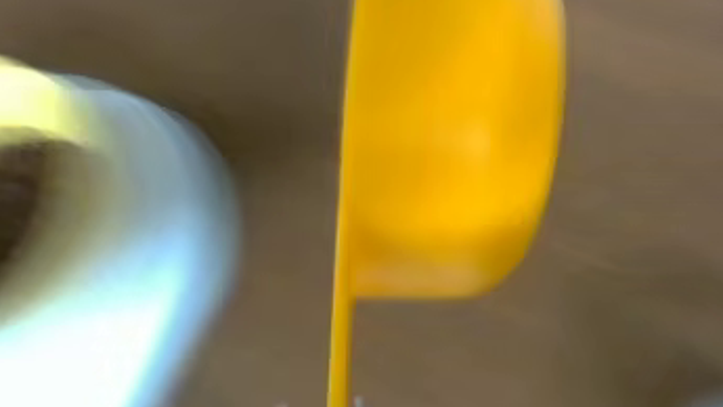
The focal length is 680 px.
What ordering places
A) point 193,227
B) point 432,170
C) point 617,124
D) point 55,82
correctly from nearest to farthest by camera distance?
point 432,170 → point 55,82 → point 193,227 → point 617,124

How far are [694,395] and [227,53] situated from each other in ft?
0.92

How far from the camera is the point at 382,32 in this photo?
10.2 centimetres

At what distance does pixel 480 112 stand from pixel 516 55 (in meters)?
0.01

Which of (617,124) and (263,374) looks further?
(617,124)

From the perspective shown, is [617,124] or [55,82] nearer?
[55,82]

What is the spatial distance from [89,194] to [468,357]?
0.591ft

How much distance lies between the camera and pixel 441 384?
0.978 feet

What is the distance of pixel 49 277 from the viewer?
0.906ft

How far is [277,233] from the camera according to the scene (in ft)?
1.09

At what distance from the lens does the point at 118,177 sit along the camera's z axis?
0.29 meters

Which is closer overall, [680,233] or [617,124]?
[680,233]

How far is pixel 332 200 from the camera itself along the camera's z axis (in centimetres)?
33.5

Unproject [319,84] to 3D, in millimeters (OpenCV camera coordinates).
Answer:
(-22, -62, 358)

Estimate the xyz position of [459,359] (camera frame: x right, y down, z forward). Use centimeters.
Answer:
(4.3, 6.9, 30.1)

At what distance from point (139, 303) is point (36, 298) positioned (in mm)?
41

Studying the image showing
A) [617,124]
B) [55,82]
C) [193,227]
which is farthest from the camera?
[617,124]

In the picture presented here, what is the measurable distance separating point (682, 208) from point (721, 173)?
2.6 centimetres

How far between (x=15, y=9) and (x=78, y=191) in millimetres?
175

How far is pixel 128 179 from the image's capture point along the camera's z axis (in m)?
0.30

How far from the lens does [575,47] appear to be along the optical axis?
34.8 cm

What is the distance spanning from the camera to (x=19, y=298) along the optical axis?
0.875 feet

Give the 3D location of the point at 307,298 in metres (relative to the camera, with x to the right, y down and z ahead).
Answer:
(-0.026, 0.045, 0.319)
